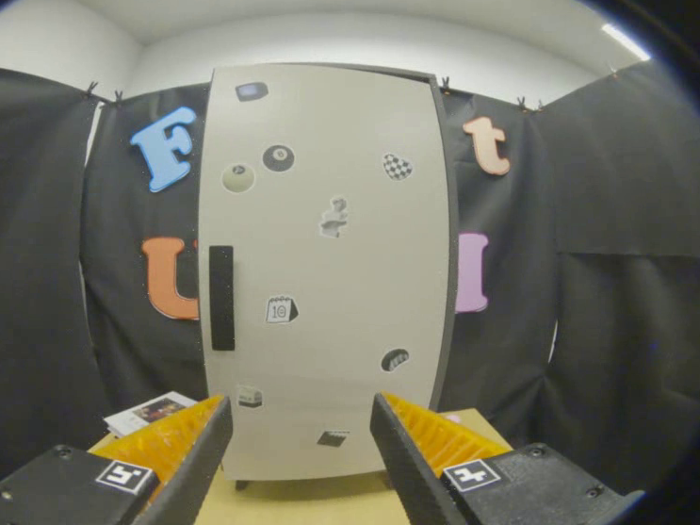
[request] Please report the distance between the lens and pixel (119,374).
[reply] 77 centimeters
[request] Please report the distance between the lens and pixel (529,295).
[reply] 94 centimeters
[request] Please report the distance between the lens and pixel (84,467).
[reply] 4 centimeters
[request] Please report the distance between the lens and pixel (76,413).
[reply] 59 centimeters
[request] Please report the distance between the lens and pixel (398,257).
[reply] 39 centimeters
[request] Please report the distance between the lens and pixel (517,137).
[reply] 95 centimeters
